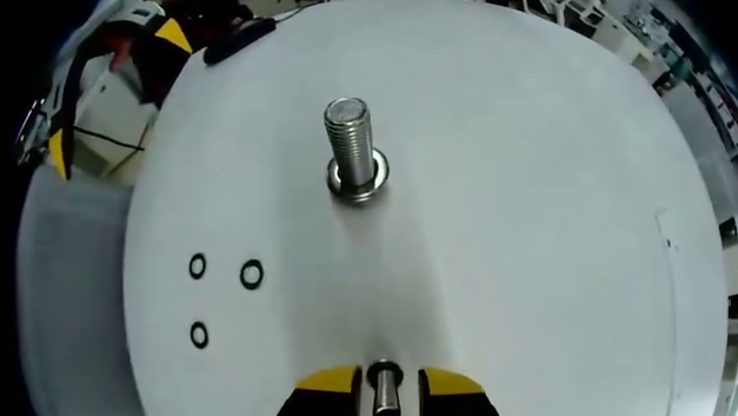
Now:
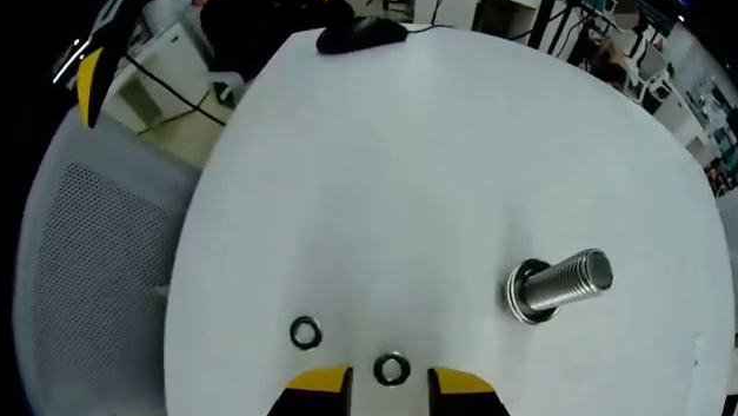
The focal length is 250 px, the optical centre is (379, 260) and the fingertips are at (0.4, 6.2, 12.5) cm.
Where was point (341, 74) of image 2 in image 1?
[228, 78]
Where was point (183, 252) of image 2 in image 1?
[131, 271]
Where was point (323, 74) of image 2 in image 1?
[213, 83]
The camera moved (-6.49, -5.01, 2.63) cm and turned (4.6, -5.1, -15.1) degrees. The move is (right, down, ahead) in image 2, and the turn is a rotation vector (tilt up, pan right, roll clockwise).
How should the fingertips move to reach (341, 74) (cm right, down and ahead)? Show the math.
Match in image 1: (228, 78)
Lens distortion: too large to triangulate
Estimated depth ≈ 19.4 cm
Right of the camera ≈ -3.7 cm
Down from the camera ≈ -18.3 cm
Offset = (right, down, depth) − fingertips = (-3.7, -18.3, 19.4) − (0.4, 6.2, 12.5) = (-4.1, -24.5, 6.9) cm
Between the fingers? no
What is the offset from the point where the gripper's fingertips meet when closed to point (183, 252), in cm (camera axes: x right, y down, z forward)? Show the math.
Match in image 1: (131, 271)
Lens distortion: too large to triangulate
Estimated depth ≈ 14.8 cm
Right of the camera ≈ -15.1 cm
Down from the camera ≈ -0.6 cm
Offset = (right, down, depth) − fingertips = (-15.1, -0.6, 14.8) − (0.4, 6.2, 12.5) = (-15.5, -6.8, 2.3) cm
Between the fingers? no
